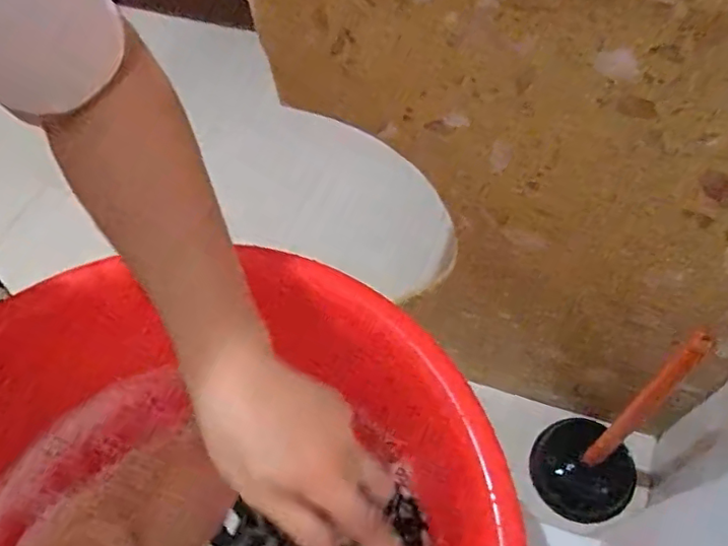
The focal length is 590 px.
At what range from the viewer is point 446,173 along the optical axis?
1.966 ft

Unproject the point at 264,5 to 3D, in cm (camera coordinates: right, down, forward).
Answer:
(-8.1, -22.1, 49.9)

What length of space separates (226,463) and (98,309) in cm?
33.8

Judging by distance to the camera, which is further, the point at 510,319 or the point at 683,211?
the point at 510,319

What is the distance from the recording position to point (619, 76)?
433mm

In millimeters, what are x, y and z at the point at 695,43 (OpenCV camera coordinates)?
(218, -151, 379)

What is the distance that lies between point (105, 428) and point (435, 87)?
0.45 meters

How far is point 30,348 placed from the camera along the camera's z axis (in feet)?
1.92

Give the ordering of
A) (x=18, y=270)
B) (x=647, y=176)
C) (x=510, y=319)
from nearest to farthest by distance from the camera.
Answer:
(x=647, y=176), (x=18, y=270), (x=510, y=319)

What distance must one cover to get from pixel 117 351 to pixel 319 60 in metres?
0.34

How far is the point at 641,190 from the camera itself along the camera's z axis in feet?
1.70

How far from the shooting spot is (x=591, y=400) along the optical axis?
2.946 feet

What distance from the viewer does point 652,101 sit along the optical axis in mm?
441

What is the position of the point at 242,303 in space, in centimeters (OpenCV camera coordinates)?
(-7.0, 1.8, 34.6)

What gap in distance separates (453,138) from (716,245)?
26.9 centimetres

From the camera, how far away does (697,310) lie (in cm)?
63.2

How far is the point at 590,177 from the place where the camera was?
0.53 metres

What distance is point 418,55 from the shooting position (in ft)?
1.61

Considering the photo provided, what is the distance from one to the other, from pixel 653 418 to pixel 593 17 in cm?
65.9

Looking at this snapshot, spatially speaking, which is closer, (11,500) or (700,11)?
(700,11)

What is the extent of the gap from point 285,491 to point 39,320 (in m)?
0.39

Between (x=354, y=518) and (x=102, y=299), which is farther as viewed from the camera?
(x=102, y=299)

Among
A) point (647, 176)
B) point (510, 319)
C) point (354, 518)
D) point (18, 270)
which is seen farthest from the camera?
point (510, 319)
